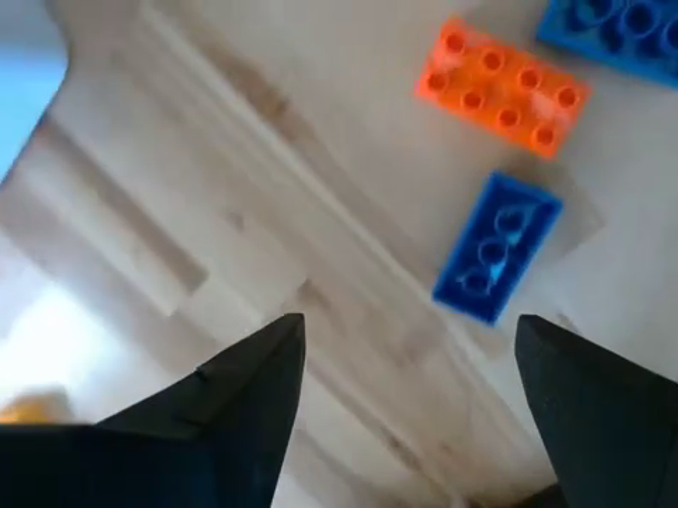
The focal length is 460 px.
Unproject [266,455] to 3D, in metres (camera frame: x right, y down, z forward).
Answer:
(-0.012, 0.034, 0.078)

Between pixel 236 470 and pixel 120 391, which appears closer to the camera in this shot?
pixel 236 470

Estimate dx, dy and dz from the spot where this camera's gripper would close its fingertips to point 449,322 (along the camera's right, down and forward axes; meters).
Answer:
(0.040, 0.016, 0.131)

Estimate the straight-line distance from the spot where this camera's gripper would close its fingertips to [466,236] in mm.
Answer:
106

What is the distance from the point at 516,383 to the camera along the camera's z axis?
0.783ft

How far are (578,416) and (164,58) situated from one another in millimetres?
242

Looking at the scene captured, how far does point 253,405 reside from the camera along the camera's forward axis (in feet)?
0.232

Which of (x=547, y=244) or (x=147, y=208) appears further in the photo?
(x=147, y=208)

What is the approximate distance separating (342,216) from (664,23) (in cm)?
15.6

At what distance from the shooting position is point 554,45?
0.617 feet

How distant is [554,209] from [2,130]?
0.276 meters

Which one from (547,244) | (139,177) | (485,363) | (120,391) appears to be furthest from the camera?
(120,391)

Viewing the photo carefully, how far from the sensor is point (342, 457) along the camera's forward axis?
0.929 ft

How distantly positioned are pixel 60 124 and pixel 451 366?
0.253 meters

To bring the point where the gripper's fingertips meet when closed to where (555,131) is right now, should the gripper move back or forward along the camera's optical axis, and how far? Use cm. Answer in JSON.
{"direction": "forward", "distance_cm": 6.6}

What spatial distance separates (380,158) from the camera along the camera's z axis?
22.4 cm

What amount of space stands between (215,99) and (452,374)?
0.627 ft

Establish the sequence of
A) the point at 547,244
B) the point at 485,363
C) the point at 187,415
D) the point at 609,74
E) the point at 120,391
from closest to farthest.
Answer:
the point at 187,415, the point at 609,74, the point at 547,244, the point at 485,363, the point at 120,391

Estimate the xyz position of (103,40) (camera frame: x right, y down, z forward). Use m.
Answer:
(-0.119, -0.109, 0.242)

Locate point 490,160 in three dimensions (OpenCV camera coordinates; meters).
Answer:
(0.072, -0.044, 0.210)

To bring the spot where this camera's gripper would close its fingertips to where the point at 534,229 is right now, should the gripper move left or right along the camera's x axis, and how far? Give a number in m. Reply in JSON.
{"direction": "right", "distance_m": 0.066}

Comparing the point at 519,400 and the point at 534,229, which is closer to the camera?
the point at 534,229

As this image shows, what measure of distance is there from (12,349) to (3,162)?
133mm

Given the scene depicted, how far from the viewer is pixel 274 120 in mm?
232

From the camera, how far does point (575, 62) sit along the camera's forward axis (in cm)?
18.8

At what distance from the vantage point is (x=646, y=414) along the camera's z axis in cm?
6.2

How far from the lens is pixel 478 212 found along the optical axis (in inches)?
7.73
